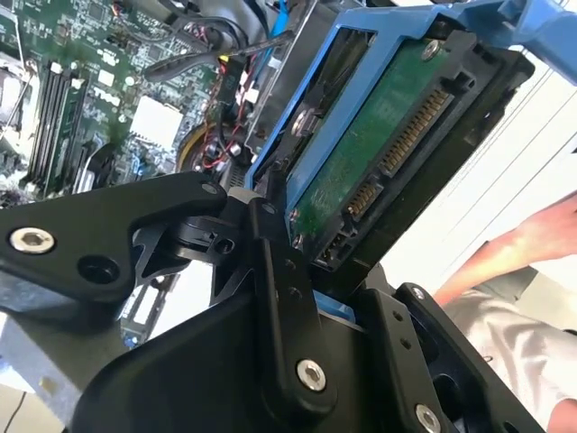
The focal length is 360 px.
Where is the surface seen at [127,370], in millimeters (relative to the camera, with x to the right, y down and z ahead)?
(-26, 26, 58)

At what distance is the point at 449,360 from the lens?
0.10m

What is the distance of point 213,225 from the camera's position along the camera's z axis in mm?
105

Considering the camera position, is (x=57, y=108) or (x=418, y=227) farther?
(x=418, y=227)

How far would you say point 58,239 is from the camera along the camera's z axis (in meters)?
0.07

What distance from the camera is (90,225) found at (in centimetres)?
7.6

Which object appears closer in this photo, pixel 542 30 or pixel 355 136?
pixel 542 30

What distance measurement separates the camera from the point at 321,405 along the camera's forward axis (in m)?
0.06

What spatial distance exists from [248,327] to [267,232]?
3.5 centimetres

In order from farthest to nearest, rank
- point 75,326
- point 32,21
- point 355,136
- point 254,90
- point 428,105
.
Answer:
point 32,21 > point 254,90 > point 355,136 > point 428,105 > point 75,326

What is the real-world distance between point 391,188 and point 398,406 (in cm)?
5.4

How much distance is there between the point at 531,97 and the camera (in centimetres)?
38.5

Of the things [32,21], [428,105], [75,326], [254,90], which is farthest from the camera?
[32,21]

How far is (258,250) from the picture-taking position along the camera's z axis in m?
0.09

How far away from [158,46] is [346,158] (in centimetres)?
30.5

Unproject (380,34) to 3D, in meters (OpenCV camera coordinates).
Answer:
(0.033, -0.063, 0.124)

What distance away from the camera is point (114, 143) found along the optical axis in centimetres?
39.1

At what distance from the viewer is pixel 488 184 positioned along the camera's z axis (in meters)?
0.44

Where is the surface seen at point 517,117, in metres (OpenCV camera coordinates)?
(0.259, -0.109, 0.397)

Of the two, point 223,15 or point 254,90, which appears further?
point 223,15

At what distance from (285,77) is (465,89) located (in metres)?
0.17

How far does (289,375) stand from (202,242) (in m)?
0.05

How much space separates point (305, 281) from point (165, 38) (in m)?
0.33
